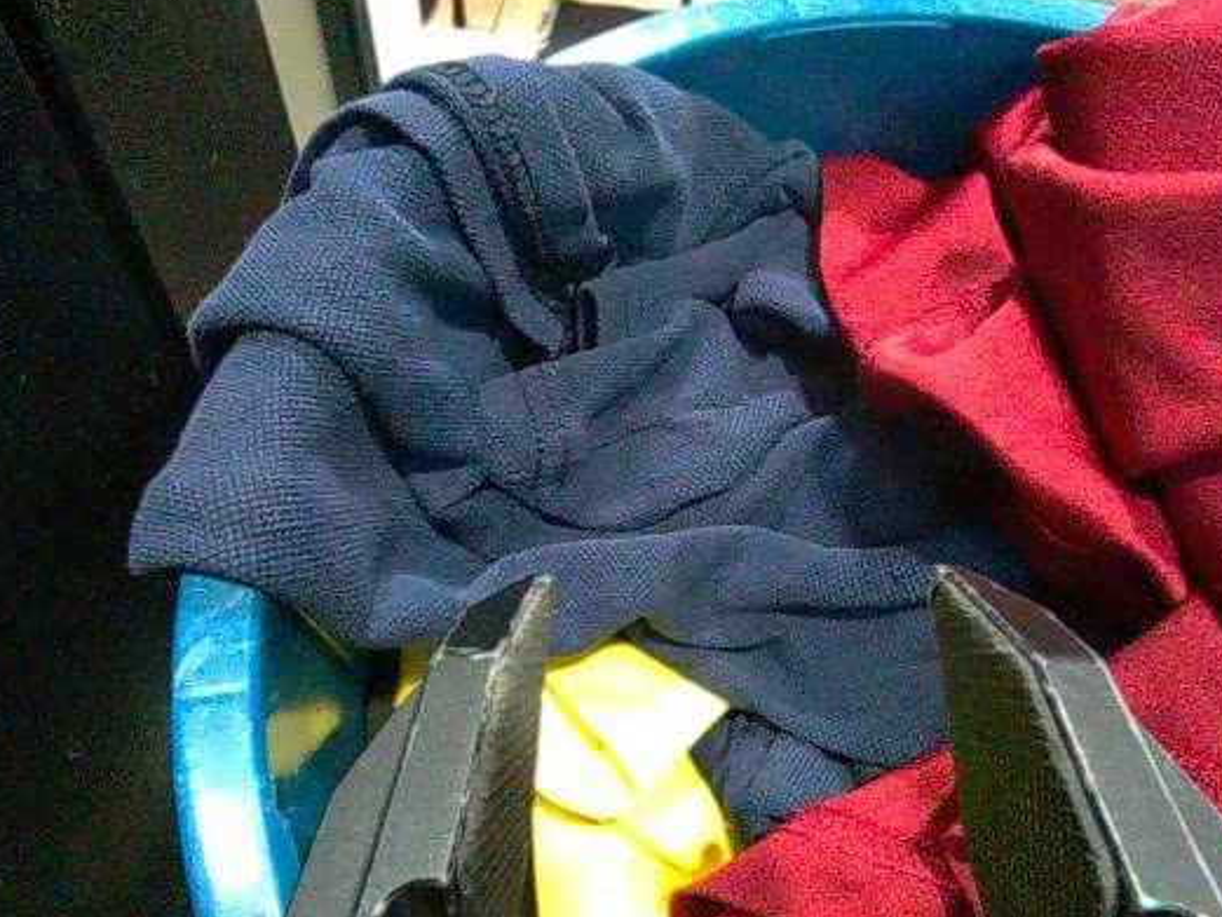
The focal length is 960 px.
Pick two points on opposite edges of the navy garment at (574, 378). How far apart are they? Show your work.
Real span ≈ 15.1 cm
Endpoints: (225, 278), (953, 487)
Span in the image = √((953 − 225)² + (487 − 278)²) = 757 px
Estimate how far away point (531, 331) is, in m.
0.21
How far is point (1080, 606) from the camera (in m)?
0.19
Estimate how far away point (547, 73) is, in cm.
19.0
